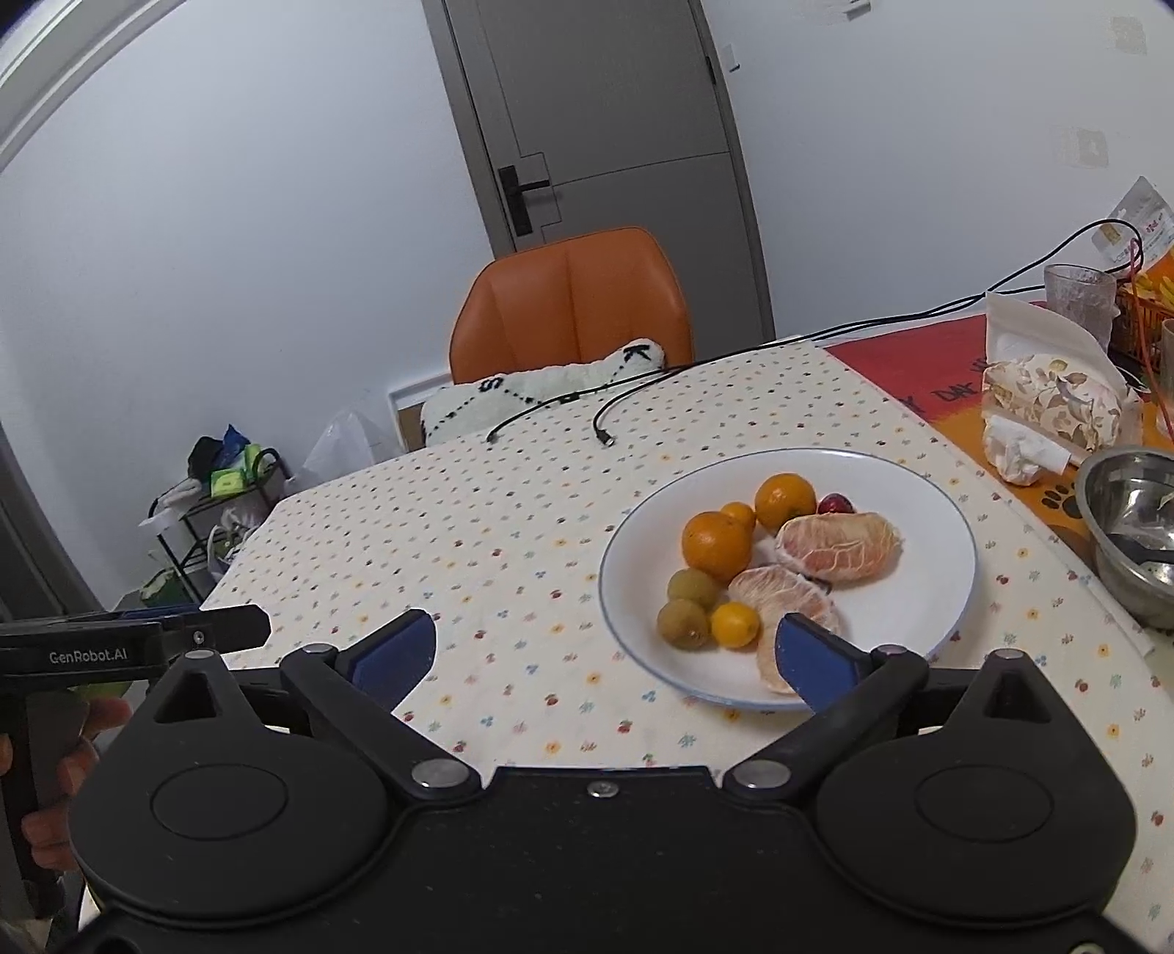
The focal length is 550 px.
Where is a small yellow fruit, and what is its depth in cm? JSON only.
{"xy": [736, 624], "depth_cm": 26.1}
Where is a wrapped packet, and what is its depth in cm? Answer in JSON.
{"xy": [1057, 410], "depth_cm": 30.8}
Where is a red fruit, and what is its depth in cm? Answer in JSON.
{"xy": [835, 503], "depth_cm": 31.4}
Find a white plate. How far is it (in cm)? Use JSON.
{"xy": [932, 587], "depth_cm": 24.6}
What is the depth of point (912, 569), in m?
0.270
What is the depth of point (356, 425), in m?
1.609
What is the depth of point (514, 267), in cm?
101.7
